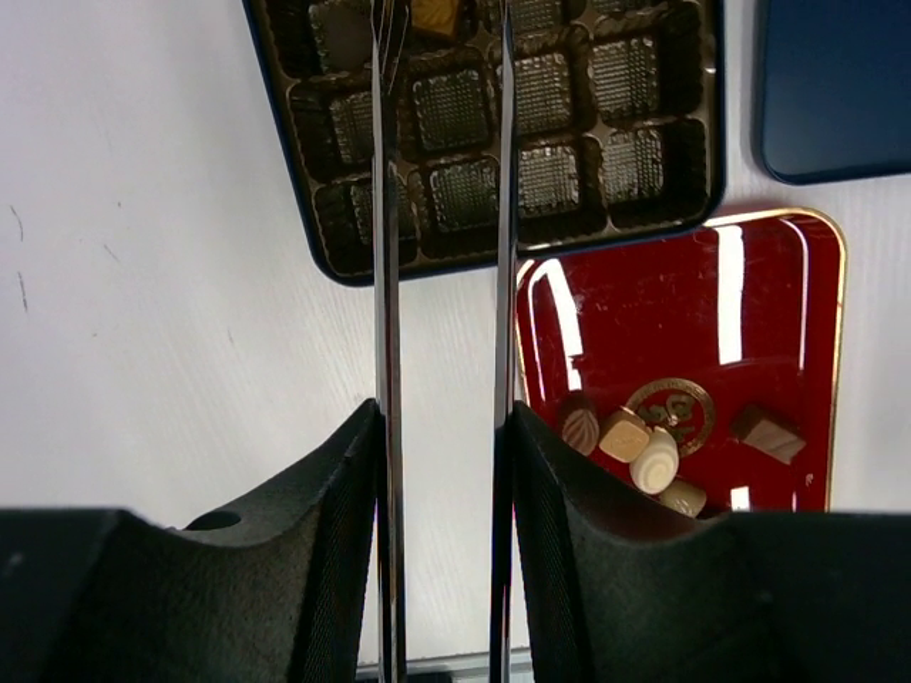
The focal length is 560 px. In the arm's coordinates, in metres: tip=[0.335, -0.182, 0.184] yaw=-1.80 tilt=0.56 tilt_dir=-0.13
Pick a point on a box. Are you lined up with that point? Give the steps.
Box: pixel (627, 86)
Going straight down, the gripper lands at: (467, 280)
Gap right in the picture ≈ 0.077 m
Gap up in the picture ≈ 0.098 m
Picture right, in the arm's axes = (cos(yaw), sin(yaw)) = (cos(-1.80), sin(-1.80)) = (-0.227, -0.974)
Picture up, in the arm's axes = (-sin(yaw), cos(yaw)) = (0.974, -0.227)
Move = gap right × picture right + gap up × picture up = 0.077 × (-0.227, -0.974) + 0.098 × (0.974, -0.227) = (0.078, -0.097) m
Target = tip + move = (0.335, -0.182) + (0.078, -0.097) = (0.413, -0.279) m
Length of the move = √(0.078² + (-0.097)²) = 0.124 m
Lined up (within 0.02 m)? 0.124 ≥ 0.02, so no
